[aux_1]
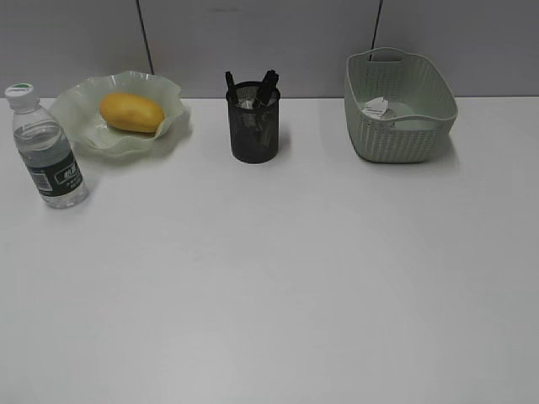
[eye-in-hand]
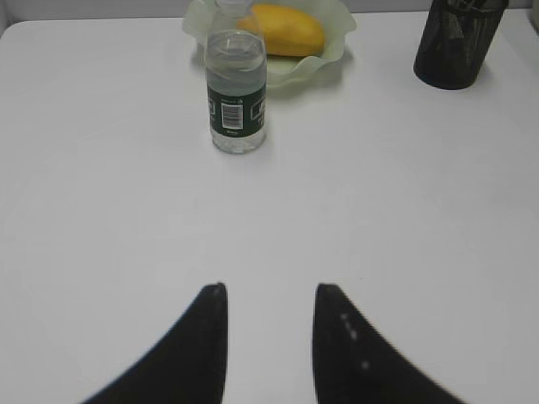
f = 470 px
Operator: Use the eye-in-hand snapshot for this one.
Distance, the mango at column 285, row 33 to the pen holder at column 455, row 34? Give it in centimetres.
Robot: The distance is about 19.6 centimeters.
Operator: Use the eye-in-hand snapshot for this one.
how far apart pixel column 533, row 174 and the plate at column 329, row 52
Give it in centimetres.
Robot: About 26.7 centimeters.
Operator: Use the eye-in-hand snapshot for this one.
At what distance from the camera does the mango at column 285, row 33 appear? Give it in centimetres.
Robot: Maybe 57.6 centimeters.
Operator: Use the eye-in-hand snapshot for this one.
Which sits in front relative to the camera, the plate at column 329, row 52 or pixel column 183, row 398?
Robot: That would be pixel column 183, row 398.
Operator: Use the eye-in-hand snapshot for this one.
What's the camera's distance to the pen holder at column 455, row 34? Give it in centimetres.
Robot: The pen holder at column 455, row 34 sits about 53.0 centimeters away.
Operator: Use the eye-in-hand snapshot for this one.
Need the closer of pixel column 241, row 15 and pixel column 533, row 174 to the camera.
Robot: Pixel column 241, row 15 is nearer the lens.
